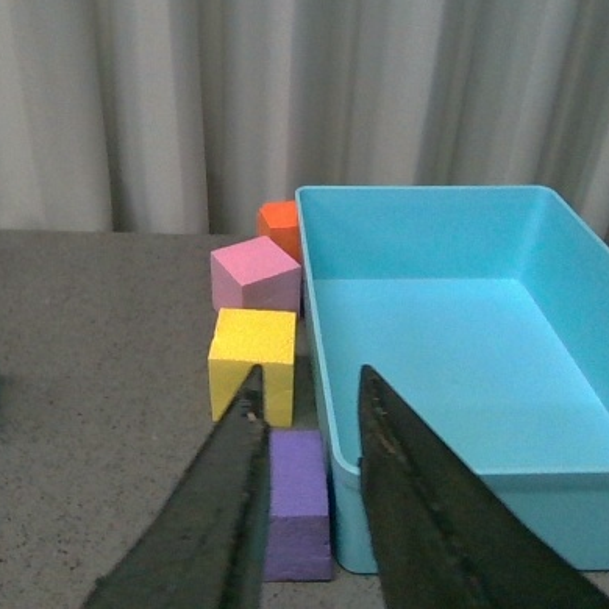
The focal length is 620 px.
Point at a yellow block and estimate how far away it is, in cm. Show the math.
Position in the image: (250, 336)
Endpoints: (208, 365), (292, 368)
Size in the image = √((292 - 208)² + (368 - 365)²) = 84 px
True size ≈ 5.9 cm
Distance = focal length × true size / size in the image = 620 × 5.9 / 84 = 43.5 cm
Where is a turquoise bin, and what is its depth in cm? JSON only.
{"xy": [514, 331], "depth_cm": 55.4}
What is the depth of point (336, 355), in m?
0.529
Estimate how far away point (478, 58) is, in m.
0.665
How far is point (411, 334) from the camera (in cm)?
55.2
